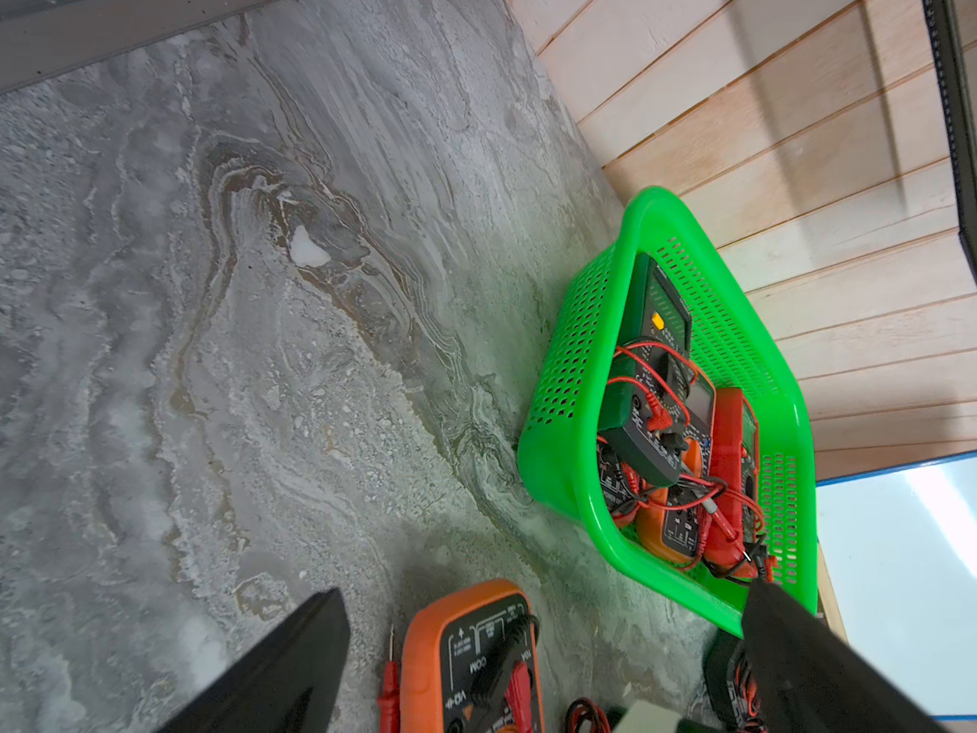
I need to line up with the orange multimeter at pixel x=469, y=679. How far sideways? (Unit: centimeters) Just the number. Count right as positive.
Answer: -3.6
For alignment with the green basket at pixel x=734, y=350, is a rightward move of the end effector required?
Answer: yes
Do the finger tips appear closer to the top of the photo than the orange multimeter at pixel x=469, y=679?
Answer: yes
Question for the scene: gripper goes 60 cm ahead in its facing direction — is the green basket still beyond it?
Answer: no
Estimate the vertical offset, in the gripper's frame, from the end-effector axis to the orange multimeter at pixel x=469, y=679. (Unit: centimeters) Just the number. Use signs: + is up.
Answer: -13.1
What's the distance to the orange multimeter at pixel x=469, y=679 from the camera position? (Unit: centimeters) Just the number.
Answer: 20.4
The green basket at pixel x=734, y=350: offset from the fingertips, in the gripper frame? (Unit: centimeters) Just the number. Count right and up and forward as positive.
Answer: 19.6, -9.9, 33.4
